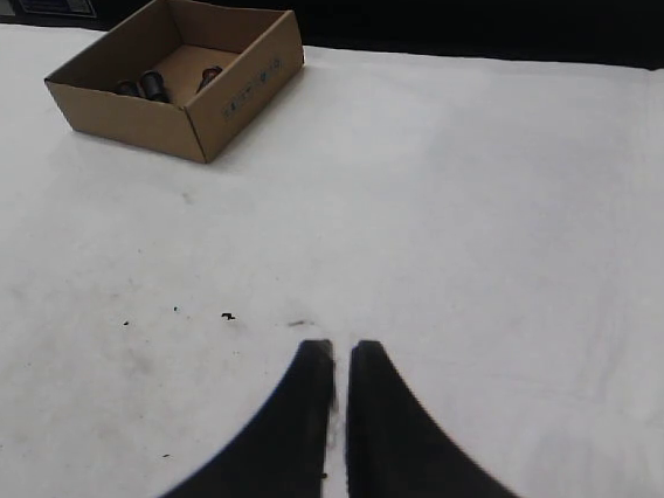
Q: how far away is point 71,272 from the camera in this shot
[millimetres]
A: 392 millimetres
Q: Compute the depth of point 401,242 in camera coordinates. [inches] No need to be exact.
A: 14 inches
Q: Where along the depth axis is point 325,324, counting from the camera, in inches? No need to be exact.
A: 13 inches
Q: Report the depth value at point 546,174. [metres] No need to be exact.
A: 0.38 metres
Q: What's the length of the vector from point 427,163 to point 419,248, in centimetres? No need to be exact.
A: 8 centimetres
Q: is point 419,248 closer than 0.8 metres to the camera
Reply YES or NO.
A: YES
